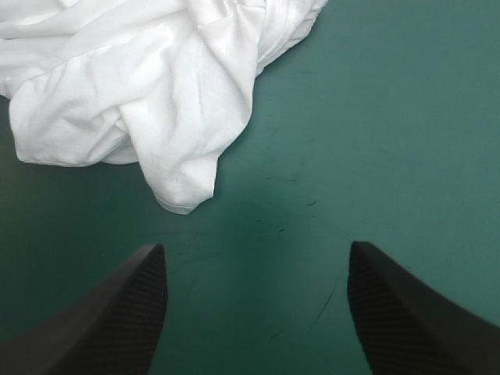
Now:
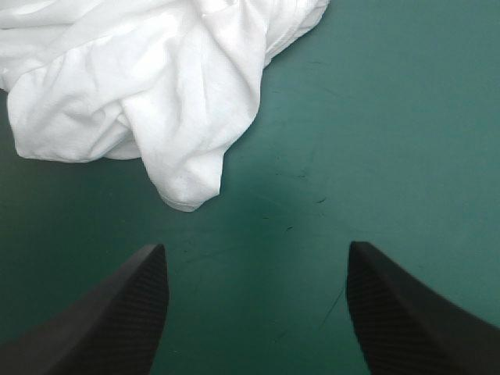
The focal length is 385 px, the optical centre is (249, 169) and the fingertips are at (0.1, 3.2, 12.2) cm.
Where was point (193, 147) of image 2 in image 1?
[188, 150]
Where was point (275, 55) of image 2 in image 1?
[267, 65]
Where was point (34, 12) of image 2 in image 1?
[37, 23]
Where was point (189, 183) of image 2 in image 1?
[184, 186]
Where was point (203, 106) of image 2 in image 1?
[198, 112]
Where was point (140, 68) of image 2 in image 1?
[138, 76]
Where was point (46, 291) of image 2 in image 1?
[44, 292]
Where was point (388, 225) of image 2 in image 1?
[377, 226]
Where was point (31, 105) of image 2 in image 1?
[32, 111]
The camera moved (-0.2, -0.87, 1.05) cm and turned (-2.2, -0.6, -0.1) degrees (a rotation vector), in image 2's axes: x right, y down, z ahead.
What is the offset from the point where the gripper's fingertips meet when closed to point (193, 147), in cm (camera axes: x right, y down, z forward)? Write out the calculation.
Same point in image 1: (188, 150)
Lens distortion: small
With the camera's turn undone = (188, 150) rotated by (2.2, 0.6, 0.1) degrees = (192, 135)
Parallax in y = 135 - 147 = -12 px
Pixels from centre = 135 - 169 = -34 px
Depth = (focal length * move down - pixels from centre * move ahead) / parallax = (385 * (-0.87) - (-34) * 1.05) / (-12) = (-334.95 - (-35.7)) / (-12) = -299.25 / (-12) = 24.9 cm
Right of the camera = (x - centre x) * depth / focal length = (193 - 249) * 24.9 / 385 = -3.6 cm
Down from the camera = (y - centre y) * depth / focal length = (147 - 169) * 24.9 / 385 = -1.4 cm
Offset = (right, down, depth) - fingertips = (-3.6, -1.4, 24.9) - (0.1, 3.2, 12.2) = (-3.7, -4.6, 12.7) cm
Between the fingers? no
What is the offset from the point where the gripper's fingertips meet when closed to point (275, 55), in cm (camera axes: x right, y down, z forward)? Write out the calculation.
Same point in image 1: (267, 65)
Lens distortion: small
With the camera's turn undone = (267, 65) rotated by (2.2, 0.6, 0.1) degrees = (271, 49)
Parallax in y = 49 - 55 = -6 px, too small to triangulate
Estimated depth ~ 29.4 cm
Right of the camera = (x - centre x) * depth / focal length = (275 - 249) * 29.4 / 385 = 2.0 cm
Down from the camera = (y - centre y) * depth / focal length = (55 - 169) * 29.4 / 385 = -8.7 cm
Offset = (right, down, depth) - fingertips = (2.0, -8.7, 29.4) - (0.1, 3.2, 12.2) = (1.9, -11.9, 17.2) cm
Between the fingers? no
